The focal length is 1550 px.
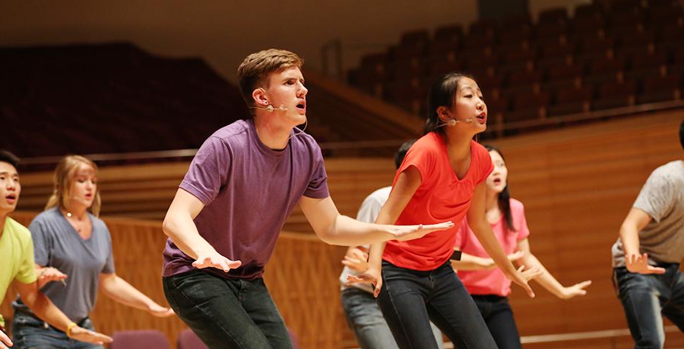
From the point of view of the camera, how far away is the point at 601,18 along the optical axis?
61.6ft

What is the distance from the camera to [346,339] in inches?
540

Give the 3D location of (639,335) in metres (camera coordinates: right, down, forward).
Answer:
(1.40, 0.76, 7.27)

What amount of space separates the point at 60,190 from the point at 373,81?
12.4m

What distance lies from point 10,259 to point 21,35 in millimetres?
15386

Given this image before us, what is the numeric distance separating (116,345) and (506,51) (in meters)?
10.7

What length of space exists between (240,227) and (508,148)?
32.8ft

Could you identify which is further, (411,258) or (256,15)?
(256,15)

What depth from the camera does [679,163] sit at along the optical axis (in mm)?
7470

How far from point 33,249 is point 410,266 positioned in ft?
7.35

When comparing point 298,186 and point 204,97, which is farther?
point 204,97

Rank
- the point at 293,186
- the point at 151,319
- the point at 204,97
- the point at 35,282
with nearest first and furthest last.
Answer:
the point at 293,186 < the point at 35,282 < the point at 151,319 < the point at 204,97

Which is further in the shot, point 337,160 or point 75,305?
point 337,160

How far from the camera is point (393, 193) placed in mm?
5832

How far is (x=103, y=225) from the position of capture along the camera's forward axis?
26.6 ft

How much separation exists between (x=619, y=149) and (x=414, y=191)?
328 inches

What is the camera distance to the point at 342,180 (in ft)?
49.3

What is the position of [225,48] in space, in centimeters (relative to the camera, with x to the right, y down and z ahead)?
(-169, -184, 2256)

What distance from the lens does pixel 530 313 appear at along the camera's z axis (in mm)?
14076

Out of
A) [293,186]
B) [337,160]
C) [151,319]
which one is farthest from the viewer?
[337,160]

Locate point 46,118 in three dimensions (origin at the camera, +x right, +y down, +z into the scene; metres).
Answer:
(-3.48, -0.66, 18.30)

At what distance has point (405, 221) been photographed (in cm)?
601

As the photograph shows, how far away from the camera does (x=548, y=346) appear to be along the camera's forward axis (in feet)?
44.7
